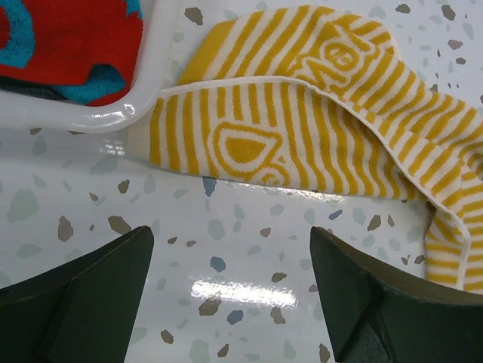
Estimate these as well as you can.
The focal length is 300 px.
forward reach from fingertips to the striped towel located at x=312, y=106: 6 in
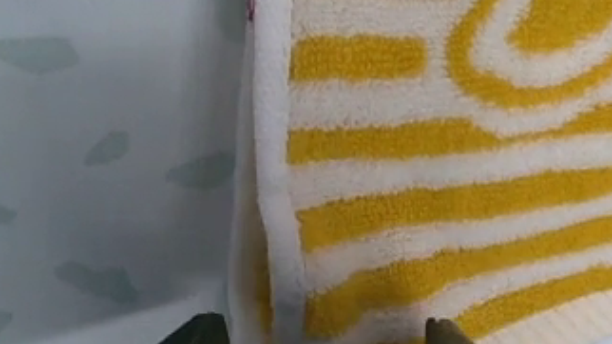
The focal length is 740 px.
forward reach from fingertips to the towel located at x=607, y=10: 2 in
